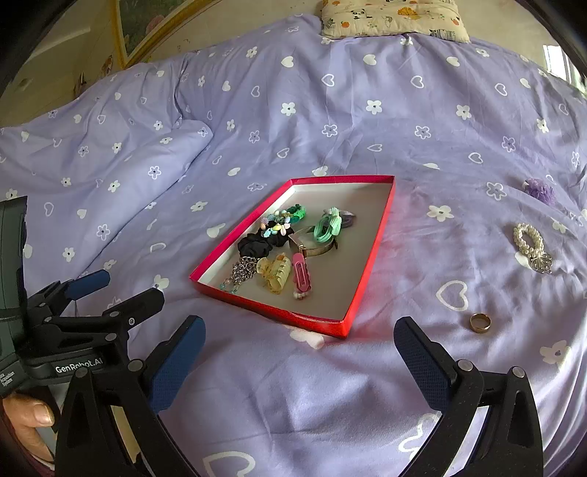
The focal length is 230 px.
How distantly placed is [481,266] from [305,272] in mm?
208

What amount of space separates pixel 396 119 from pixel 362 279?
0.488m

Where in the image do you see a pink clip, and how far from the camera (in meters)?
(301, 275), 0.244 meters

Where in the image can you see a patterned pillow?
[394, 16]

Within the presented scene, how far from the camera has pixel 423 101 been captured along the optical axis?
0.415 meters

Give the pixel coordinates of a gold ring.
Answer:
[480, 323]

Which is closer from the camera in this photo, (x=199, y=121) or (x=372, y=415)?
(x=372, y=415)

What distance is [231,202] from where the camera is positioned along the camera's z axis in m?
0.455

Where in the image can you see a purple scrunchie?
(539, 191)

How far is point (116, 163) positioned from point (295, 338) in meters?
0.820

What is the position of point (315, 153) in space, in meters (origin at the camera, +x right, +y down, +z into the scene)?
(0.042, -0.246, 0.524)

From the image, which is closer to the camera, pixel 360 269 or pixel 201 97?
pixel 360 269

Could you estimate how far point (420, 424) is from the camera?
3.55 inches

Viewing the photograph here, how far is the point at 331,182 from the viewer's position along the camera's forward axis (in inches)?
15.92

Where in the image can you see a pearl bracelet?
(531, 247)

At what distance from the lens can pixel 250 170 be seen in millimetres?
558

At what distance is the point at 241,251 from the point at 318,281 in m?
0.110

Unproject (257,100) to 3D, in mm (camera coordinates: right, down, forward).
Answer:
(-124, -462, 571)

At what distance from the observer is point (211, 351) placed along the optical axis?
0.521 feet

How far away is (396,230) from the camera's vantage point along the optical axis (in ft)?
0.910

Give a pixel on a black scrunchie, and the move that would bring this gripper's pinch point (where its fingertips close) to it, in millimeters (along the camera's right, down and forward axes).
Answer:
[253, 247], offset (-58, -42, 158)

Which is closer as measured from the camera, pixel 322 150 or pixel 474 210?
pixel 474 210

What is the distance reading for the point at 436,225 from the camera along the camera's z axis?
0.265 meters
